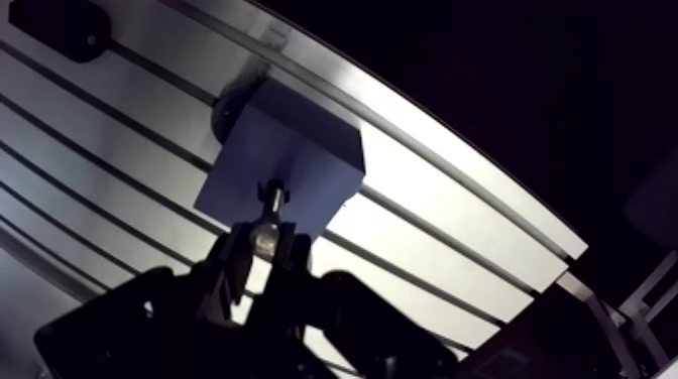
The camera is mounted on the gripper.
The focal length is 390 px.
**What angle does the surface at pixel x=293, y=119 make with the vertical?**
~0 degrees

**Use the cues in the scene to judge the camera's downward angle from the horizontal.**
~62 degrees

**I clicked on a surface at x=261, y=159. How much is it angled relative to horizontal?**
~2 degrees

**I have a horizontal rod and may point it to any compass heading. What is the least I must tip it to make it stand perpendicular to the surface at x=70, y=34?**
~87 degrees

